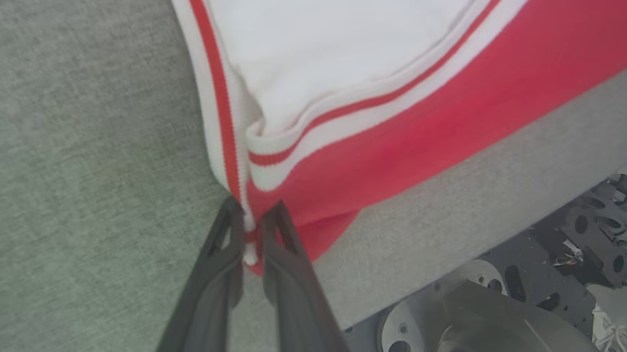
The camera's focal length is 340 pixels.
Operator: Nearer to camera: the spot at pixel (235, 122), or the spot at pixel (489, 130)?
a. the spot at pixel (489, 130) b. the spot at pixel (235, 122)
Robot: b
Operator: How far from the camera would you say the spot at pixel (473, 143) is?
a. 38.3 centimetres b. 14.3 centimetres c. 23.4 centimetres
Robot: b
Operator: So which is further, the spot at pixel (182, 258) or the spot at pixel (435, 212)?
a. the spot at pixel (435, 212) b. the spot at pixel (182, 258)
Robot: a
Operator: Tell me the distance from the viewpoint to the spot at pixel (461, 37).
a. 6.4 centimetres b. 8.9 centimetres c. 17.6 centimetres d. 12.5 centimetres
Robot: d
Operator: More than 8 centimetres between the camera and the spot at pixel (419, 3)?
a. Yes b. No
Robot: a
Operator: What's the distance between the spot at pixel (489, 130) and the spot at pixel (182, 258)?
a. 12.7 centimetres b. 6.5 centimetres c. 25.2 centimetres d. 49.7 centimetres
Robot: a
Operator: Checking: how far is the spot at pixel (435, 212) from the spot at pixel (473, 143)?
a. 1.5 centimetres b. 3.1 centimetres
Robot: b
